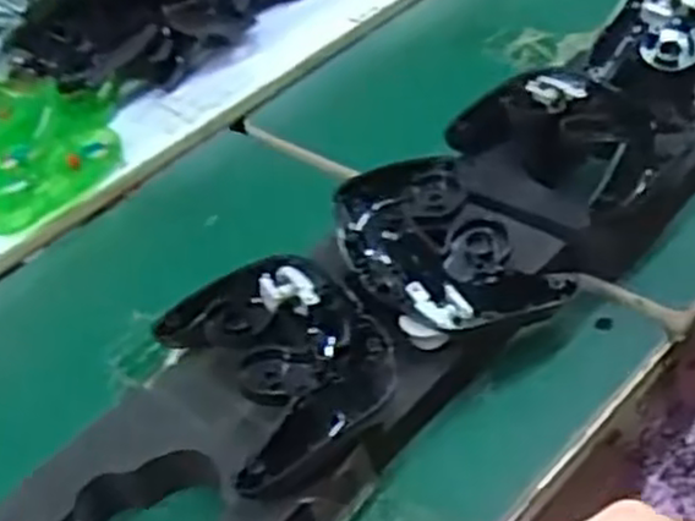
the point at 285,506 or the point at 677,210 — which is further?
the point at 677,210

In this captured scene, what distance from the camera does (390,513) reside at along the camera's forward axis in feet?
1.410

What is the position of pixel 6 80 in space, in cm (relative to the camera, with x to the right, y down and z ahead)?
(-30.5, -16.2, 77.4)

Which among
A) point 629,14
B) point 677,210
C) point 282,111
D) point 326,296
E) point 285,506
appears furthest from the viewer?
point 282,111

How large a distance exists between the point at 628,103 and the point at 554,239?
0.383ft

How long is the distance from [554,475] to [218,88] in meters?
0.488

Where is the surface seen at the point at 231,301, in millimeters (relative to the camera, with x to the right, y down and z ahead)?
(-63, 22, 473)

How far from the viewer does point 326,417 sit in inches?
17.24

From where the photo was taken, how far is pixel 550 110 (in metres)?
0.552

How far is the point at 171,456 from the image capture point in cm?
44.3

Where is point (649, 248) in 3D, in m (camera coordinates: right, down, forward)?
(0.177, -0.007, 0.519)

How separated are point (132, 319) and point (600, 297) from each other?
29.3cm

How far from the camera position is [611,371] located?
484 millimetres

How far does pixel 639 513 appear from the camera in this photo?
0.269m

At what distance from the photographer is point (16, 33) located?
77.4cm

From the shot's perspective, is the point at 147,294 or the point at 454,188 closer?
the point at 454,188

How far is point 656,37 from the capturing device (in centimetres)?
58.9

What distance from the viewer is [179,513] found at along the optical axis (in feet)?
1.450

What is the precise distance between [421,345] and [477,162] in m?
0.158

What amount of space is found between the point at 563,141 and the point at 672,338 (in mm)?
137

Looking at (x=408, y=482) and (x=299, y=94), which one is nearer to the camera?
(x=408, y=482)

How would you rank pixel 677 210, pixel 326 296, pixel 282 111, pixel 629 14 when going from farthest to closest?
pixel 282 111, pixel 629 14, pixel 677 210, pixel 326 296

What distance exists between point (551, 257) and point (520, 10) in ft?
1.210
